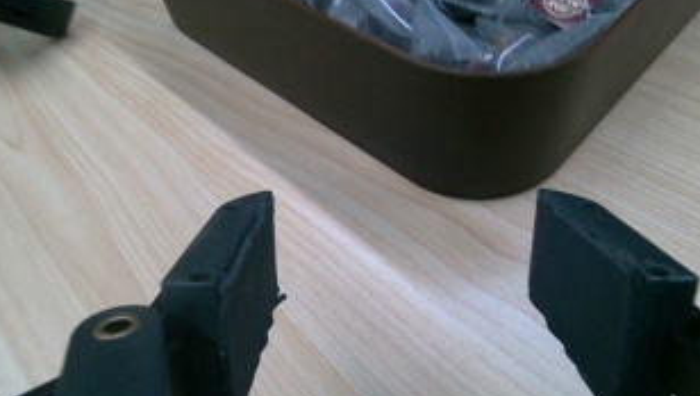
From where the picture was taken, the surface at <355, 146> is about 22 centimeters away.
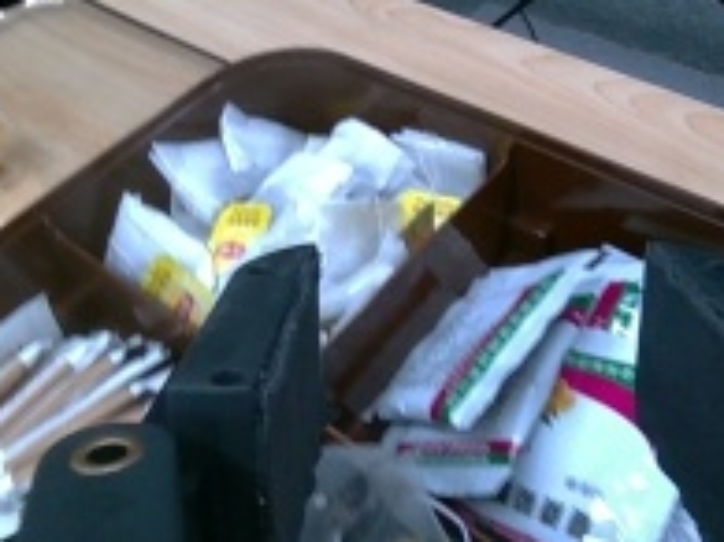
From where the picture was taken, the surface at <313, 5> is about 47 centimeters away.
